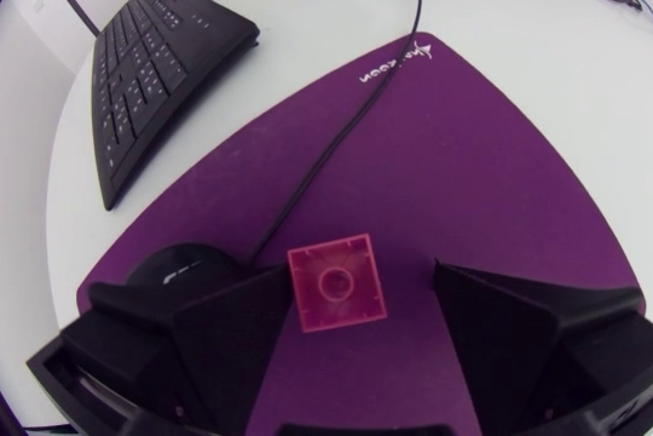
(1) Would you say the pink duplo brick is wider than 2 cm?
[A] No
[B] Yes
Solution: [B] Yes
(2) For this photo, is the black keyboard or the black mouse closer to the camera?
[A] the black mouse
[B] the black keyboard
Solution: [A] the black mouse
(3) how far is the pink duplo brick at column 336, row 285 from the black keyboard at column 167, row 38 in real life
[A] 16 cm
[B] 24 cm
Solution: [B] 24 cm
